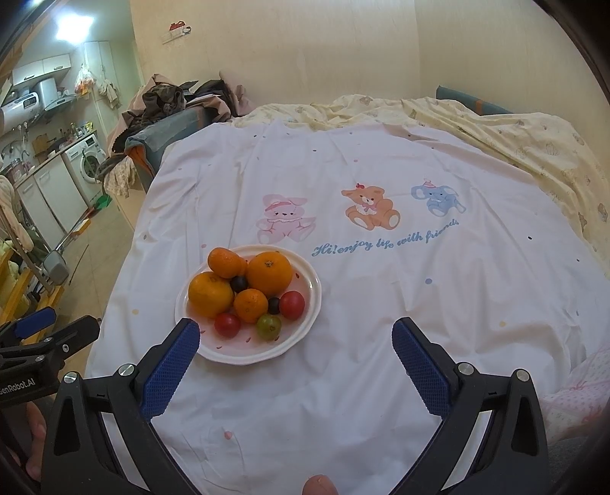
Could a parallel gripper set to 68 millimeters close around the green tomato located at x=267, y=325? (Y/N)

Y.

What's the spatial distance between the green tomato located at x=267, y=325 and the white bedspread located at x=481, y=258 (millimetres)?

Best guess: 336 millimeters.

